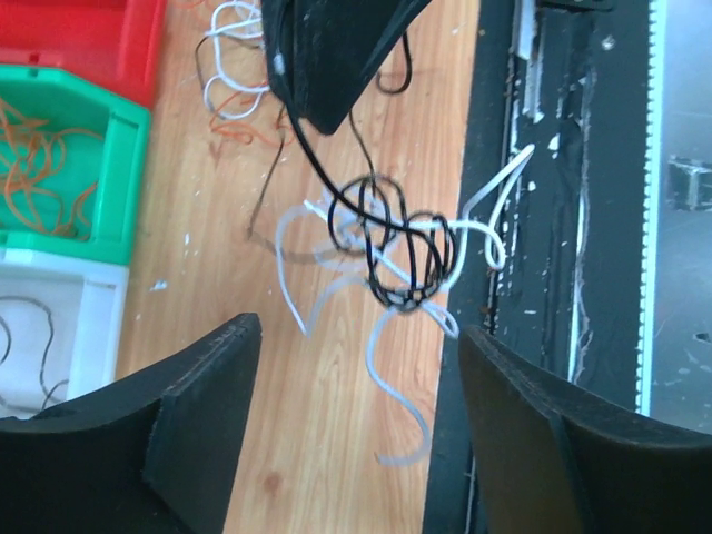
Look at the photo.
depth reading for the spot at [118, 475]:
65mm
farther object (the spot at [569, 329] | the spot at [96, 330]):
The spot at [569, 329]
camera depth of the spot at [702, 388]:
374mm
